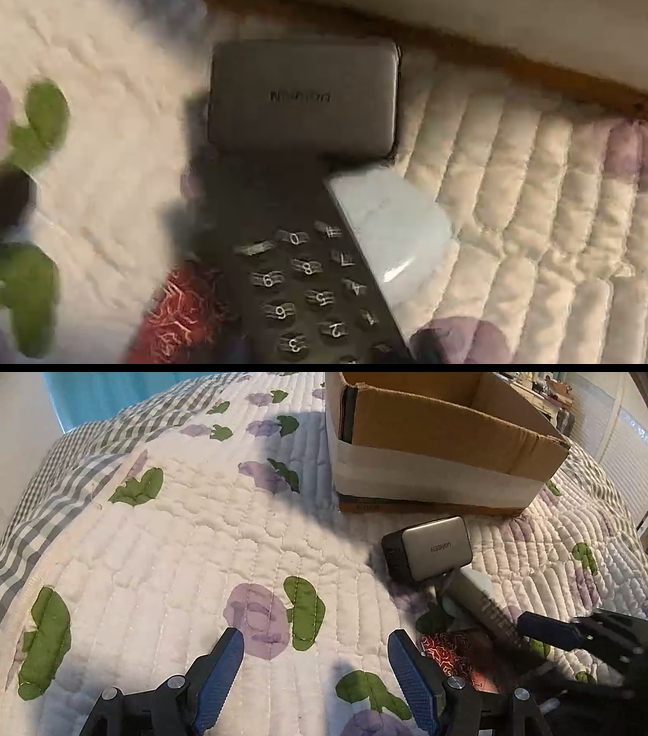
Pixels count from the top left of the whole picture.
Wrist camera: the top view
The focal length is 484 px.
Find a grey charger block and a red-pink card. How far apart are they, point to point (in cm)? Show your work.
Grey charger block: at (302, 102), depth: about 15.2 cm
Red-pink card: at (181, 321), depth: about 13.6 cm
Difference in the image plane: about 7.6 cm
Depth difference = 15.2 - 13.6 = 1.6 cm
Straight-line distance = sqrt(difference in the image plane^2 + depth difference^2) = sqrt(7.6^2 + 1.6^2) = 7.8 cm
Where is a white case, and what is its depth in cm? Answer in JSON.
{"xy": [393, 226], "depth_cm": 15.2}
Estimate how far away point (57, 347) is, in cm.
13.0
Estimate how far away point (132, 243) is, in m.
0.154
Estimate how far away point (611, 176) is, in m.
0.149
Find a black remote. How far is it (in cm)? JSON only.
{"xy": [329, 351], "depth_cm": 12.1}
